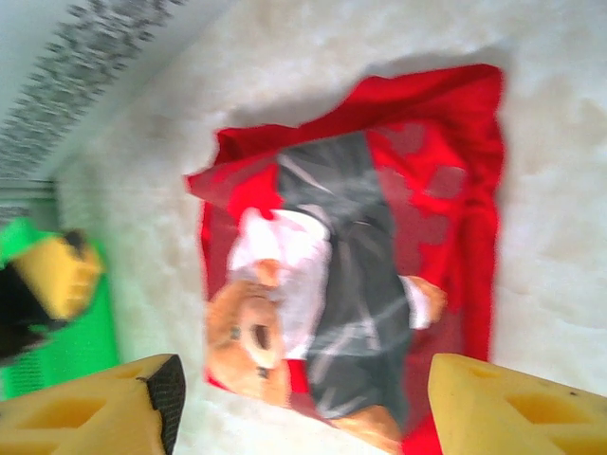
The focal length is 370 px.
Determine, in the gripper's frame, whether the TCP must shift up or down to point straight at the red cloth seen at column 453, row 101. Up
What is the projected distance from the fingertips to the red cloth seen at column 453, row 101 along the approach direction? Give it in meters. 0.137 meters
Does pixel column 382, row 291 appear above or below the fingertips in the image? Above
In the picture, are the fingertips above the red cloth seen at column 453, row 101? No
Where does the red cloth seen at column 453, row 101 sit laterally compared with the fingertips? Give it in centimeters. Right 7.9 centimeters
